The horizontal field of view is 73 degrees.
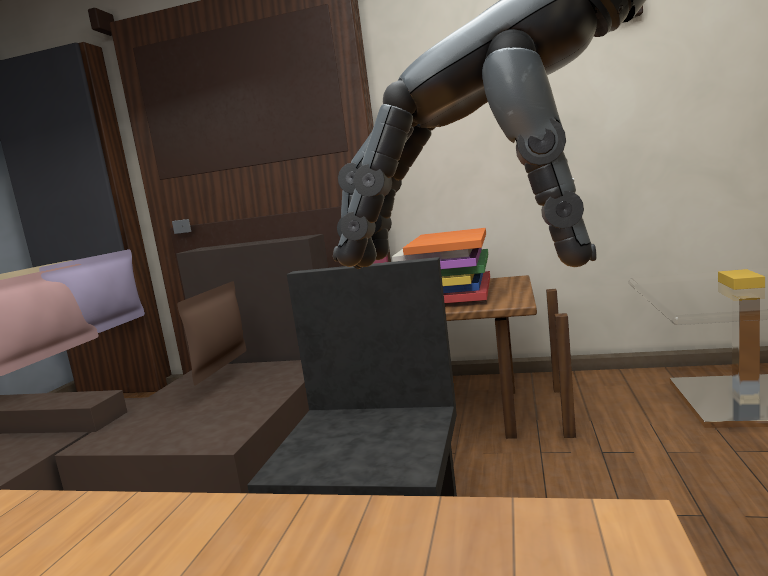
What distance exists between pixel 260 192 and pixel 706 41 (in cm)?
249.4

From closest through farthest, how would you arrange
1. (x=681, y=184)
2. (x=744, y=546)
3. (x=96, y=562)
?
1. (x=96, y=562)
2. (x=744, y=546)
3. (x=681, y=184)

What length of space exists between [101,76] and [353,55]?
1.686m

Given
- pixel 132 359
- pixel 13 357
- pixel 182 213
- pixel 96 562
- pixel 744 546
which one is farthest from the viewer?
pixel 132 359

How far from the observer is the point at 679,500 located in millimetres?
1781

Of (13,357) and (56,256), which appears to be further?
(56,256)

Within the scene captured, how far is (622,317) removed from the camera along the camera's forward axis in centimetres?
296.9

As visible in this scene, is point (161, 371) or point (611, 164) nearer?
point (611, 164)

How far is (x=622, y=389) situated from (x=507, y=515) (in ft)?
7.760

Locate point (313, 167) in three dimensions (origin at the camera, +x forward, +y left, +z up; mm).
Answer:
(3035, 409, 699)

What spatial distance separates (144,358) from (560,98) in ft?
10.120

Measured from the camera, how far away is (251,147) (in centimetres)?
308.8

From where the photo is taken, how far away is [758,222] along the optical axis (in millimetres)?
2720

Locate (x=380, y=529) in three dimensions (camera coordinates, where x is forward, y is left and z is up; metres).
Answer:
(0.614, 0.004, -0.283)

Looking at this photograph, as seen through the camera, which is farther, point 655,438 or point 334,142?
point 334,142

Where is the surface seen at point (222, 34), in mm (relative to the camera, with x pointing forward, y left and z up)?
(2987, 922, 1447)

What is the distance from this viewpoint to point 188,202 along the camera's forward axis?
3.260 m

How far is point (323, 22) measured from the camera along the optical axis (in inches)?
112.15

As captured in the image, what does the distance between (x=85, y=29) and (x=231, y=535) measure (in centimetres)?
374.2

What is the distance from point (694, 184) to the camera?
9.021 feet

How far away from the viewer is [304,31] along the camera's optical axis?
2881mm

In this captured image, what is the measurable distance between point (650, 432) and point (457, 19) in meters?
2.284

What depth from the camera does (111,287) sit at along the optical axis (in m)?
2.696
